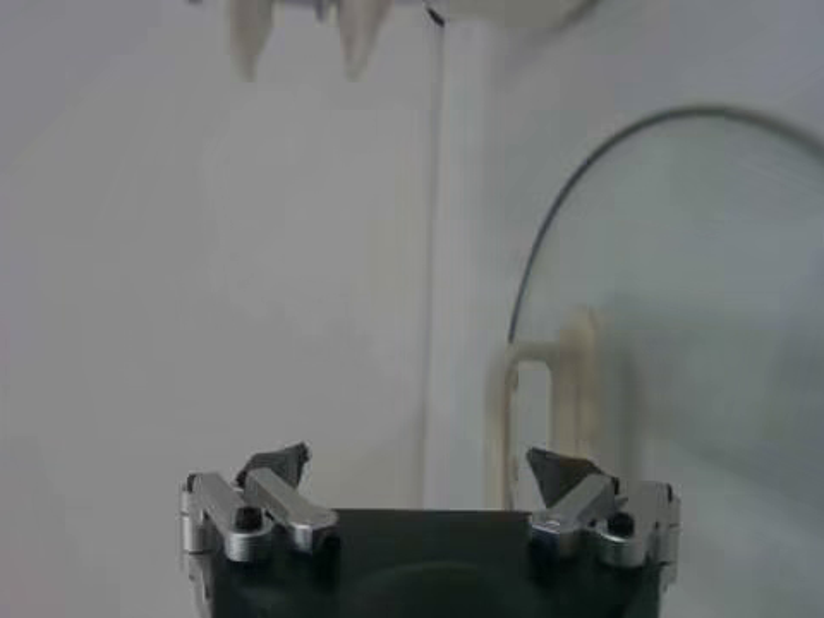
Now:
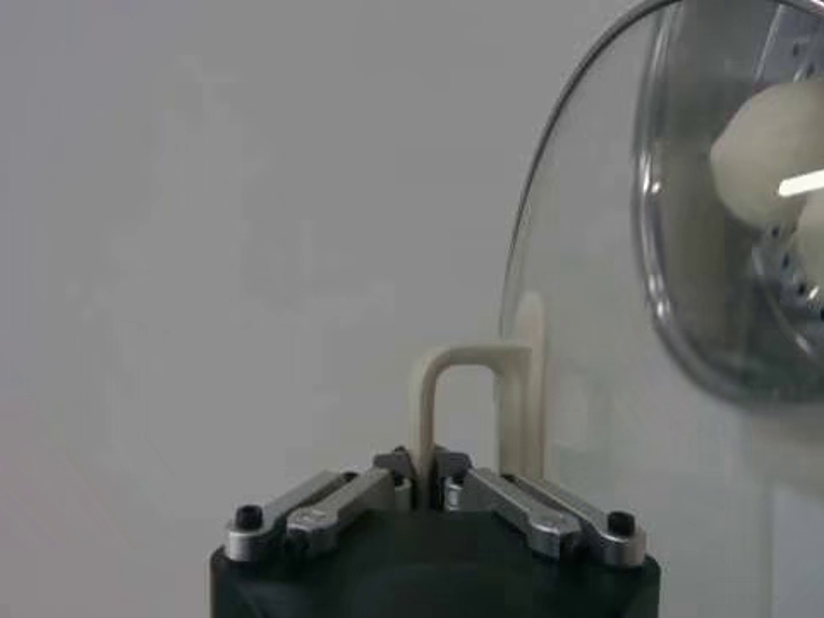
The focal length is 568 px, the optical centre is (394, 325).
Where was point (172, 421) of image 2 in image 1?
out of view
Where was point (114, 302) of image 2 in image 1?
out of view
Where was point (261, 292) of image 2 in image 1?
out of view
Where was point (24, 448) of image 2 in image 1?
out of view
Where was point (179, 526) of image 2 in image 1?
out of view
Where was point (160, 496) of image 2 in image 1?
out of view
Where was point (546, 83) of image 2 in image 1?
out of view
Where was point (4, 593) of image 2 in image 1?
out of view
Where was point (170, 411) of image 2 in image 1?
out of view
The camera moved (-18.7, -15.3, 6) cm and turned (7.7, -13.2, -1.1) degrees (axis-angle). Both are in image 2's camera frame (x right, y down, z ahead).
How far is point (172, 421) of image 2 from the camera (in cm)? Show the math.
Same point in image 1: out of view, so can't triangulate
Estimated depth ≈ 60.6 cm
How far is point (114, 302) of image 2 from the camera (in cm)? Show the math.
Same point in image 1: out of view, so can't triangulate
Estimated depth ≈ 62.0 cm
